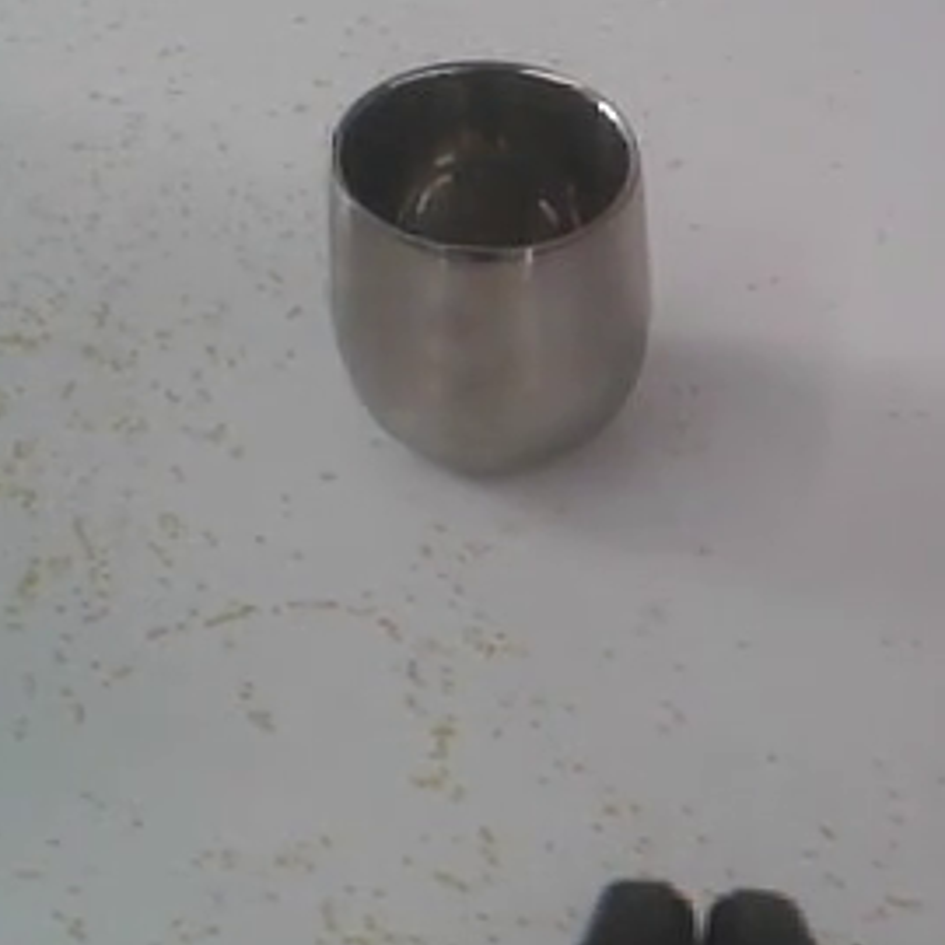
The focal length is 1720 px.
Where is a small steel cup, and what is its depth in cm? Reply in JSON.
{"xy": [449, 278], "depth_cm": 35.8}
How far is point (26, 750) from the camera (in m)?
0.359
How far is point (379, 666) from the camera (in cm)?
37.7
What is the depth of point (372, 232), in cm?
35.5
